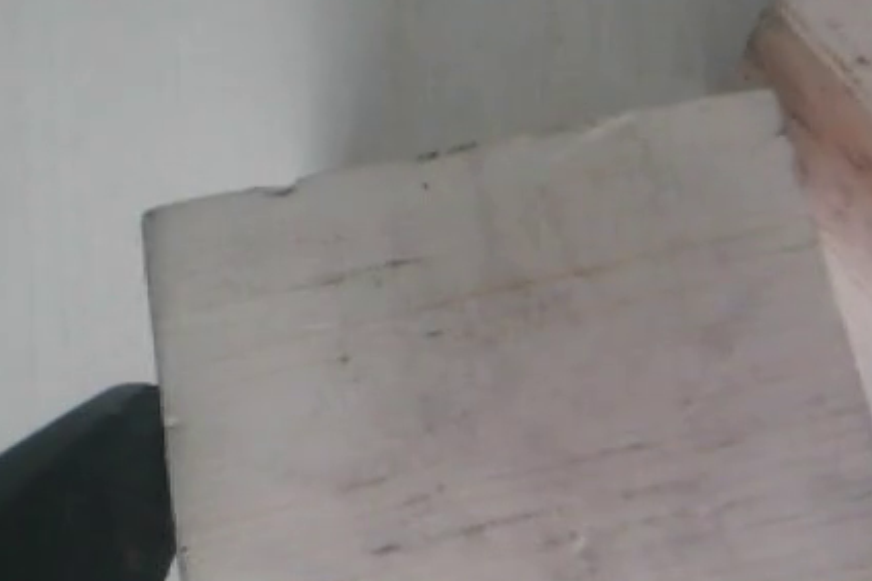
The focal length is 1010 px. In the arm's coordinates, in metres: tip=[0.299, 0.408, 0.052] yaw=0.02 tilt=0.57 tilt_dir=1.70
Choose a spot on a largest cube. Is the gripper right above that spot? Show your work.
Largest cube: pixel (524, 425)
Spot straight below the gripper: (575, 447)
Gap right in the picture ≈ -0.006 m
Gap up in the picture ≈ 0.003 m
Picture right, in the arm's axes = (cos(yaw), sin(yaw)) = (cos(0.02), sin(0.02)) = (1.000, 0.020)
Picture up, in the arm's axes = (-sin(yaw), cos(yaw)) = (-0.020, 1.000)
Move = gap right * picture right + gap up * picture up = -0.006 * (1.000, 0.020) + 0.003 * (-0.020, 1.000) = (-0.006, 0.003) m
Goal = tip + move = (0.299, 0.408) + (-0.006, 0.003) = (0.293, 0.411) m
Length of the move = sqrt((-0.006)^2 + 0.003^2) = 0.007 m
Lined up (within 0.02 m)? 0.007 < 0.02, so yes
